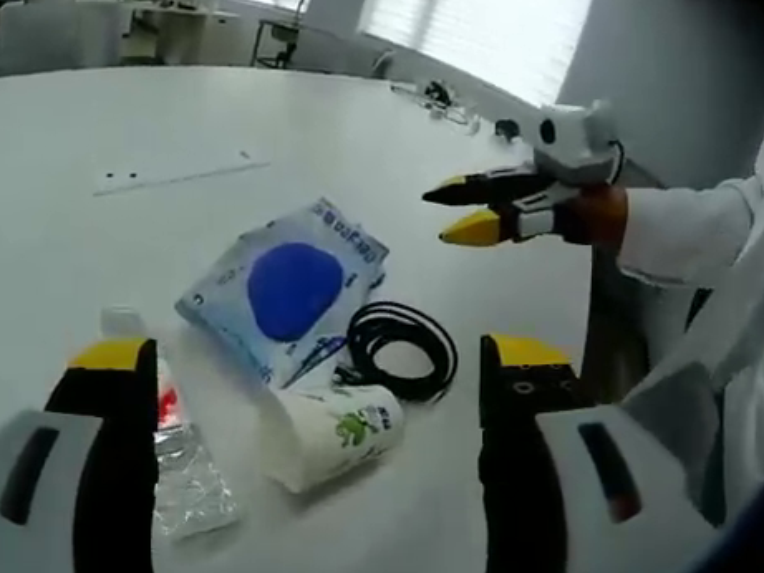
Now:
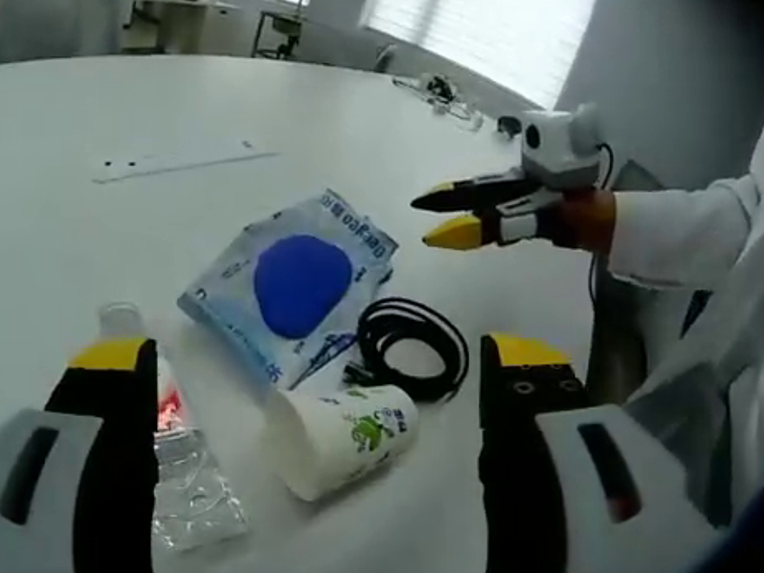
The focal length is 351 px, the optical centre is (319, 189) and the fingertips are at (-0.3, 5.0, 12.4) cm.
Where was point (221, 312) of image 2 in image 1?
[217, 316]
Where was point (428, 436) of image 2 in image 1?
[417, 434]
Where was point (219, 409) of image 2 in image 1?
[215, 407]
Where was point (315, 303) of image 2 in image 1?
[307, 308]
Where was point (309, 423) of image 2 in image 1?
[296, 419]
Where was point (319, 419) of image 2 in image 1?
[306, 416]
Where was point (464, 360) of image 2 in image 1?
[453, 361]
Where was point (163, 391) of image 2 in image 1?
[162, 390]
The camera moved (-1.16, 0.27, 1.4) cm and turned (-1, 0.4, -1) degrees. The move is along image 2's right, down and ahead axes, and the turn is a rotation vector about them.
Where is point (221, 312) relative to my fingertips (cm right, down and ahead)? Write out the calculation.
Same point in image 1: (217, 316)
Lens distortion: small
Corrected for the turn = (217, 316) rotated by (1, -0.4, 1) degrees = (213, 308)
Disparity in x = 213 - 221 = -8 px, too small to triangulate
Depth ≈ 24.0 cm
Right of the camera ≈ -7.2 cm
Down from the camera ≈ 9.1 cm
Offset = (right, down, depth) - fingertips = (-7.2, 9.1, 24.0) - (-0.3, 5.0, 12.4) = (-6.9, 4.1, 11.6) cm
If I closed now, would that point be between the fingertips? no
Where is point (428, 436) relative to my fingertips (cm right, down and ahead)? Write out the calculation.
Same point in image 1: (417, 434)
Lens distortion: too large to triangulate
Depth ≈ 21.9 cm
Right of the camera ≈ 8.7 cm
Down from the camera ≈ 19.8 cm
Offset = (right, down, depth) - fingertips = (8.7, 19.8, 21.9) - (-0.3, 5.0, 12.4) = (9.0, 14.8, 9.5) cm
If I closed now, would that point be between the fingertips? no
